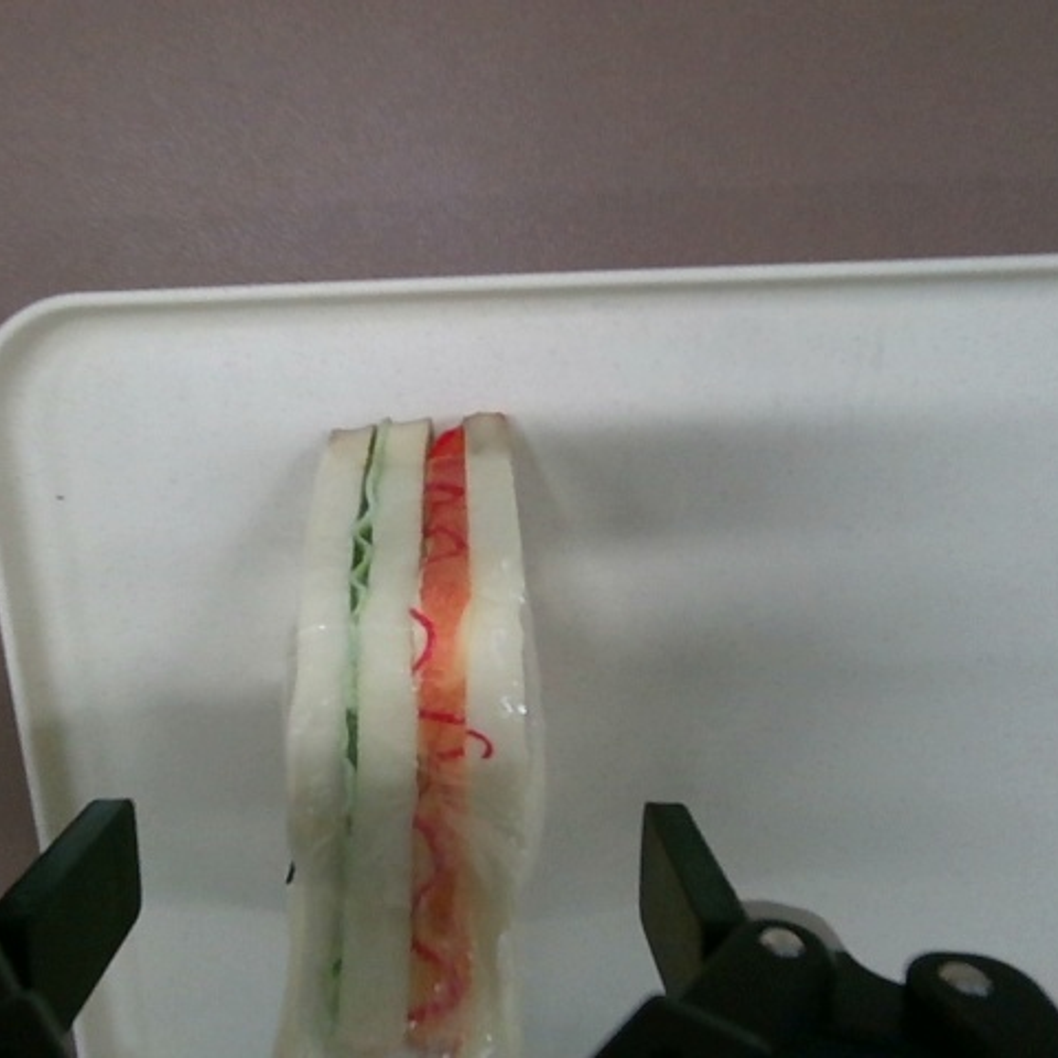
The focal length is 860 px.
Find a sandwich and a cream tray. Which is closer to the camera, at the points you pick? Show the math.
Sandwich: pixel (413, 730), depth ≈ 16.4 cm
Cream tray: pixel (851, 554), depth ≈ 22.7 cm
Compare the depths: 16.4 < 22.7
Answer: sandwich
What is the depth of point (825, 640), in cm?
23.3
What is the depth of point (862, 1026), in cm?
9.8
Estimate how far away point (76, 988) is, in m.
0.125
